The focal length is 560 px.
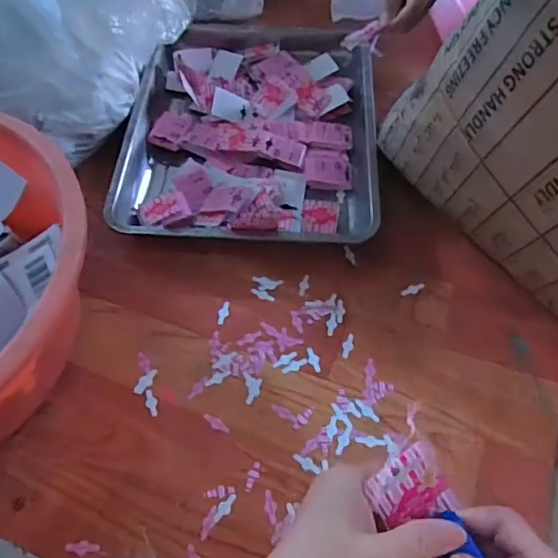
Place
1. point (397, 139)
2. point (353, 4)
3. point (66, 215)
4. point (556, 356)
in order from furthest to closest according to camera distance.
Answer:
point (353, 4), point (397, 139), point (556, 356), point (66, 215)

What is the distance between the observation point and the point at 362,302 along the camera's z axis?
678 millimetres

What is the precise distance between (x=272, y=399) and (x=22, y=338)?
0.848 ft

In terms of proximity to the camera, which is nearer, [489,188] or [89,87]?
[489,188]

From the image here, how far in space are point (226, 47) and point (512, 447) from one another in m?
0.733

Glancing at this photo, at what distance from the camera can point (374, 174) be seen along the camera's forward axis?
2.385ft

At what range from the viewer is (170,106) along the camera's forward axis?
870 millimetres

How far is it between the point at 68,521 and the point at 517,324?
1.718ft

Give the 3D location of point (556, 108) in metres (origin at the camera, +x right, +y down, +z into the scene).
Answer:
(0.228, -0.140, 0.461)

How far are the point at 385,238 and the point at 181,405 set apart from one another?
0.327 metres

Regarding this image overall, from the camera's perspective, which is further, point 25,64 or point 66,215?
point 25,64

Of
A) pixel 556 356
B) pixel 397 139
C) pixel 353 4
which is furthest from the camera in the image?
pixel 353 4

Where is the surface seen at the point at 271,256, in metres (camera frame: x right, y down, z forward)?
(-0.009, -0.028, 0.711)

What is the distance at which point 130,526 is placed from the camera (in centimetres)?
52.6

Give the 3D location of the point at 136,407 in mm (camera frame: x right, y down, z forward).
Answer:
(-151, 136, 593)

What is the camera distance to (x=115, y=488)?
545 millimetres

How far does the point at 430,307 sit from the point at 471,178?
0.536ft

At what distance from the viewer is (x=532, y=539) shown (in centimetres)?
33.9

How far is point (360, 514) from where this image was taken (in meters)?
0.323

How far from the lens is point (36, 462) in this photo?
1.855 feet

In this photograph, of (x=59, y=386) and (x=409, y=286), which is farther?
(x=409, y=286)

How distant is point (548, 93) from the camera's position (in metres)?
0.460

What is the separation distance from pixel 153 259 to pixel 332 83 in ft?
1.280
